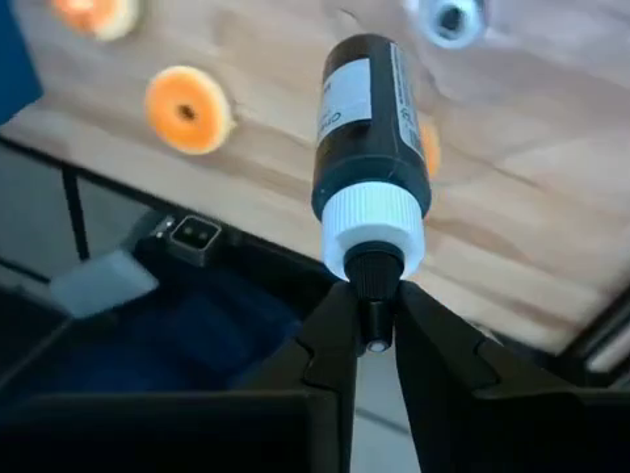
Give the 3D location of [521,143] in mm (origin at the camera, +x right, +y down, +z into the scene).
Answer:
(171, -76, 341)

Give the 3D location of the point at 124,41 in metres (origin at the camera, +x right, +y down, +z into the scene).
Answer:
(-0.178, -0.182, 0.410)

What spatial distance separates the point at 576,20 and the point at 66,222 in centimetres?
63.5

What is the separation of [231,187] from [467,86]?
263 mm

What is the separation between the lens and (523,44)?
0.299 metres

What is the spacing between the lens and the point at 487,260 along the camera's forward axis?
42.6 cm

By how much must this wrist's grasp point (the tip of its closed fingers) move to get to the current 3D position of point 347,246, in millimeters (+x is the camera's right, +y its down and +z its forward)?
(-10, -16, 0)

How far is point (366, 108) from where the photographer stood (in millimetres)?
126

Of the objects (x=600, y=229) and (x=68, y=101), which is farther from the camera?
(x=68, y=101)

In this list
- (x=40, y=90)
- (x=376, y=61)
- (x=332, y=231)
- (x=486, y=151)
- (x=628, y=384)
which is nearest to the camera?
(x=332, y=231)

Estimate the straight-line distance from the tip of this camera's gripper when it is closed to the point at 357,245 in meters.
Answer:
0.018

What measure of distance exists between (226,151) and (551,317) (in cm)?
38.6

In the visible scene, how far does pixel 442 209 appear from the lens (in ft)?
1.326

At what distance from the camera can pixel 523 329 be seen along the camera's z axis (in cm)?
46.4

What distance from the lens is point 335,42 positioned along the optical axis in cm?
34.6

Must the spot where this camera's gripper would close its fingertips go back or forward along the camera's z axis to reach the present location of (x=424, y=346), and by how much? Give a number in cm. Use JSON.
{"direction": "back", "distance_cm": 3.1}

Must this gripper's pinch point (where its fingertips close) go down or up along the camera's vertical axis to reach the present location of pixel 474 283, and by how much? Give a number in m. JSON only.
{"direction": "down", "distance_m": 0.032}

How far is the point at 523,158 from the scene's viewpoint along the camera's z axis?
0.348m

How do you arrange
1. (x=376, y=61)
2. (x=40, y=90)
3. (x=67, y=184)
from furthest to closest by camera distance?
(x=67, y=184), (x=40, y=90), (x=376, y=61)

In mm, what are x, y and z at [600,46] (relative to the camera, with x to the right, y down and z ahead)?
(200, -133, 283)

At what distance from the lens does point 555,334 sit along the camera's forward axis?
0.454m

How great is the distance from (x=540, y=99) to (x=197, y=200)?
364mm

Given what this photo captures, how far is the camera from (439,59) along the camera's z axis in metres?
0.325

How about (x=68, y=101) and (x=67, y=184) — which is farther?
(x=67, y=184)

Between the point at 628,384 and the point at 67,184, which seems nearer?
the point at 628,384

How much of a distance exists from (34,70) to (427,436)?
1.763 feet

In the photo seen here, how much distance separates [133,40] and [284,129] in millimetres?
161
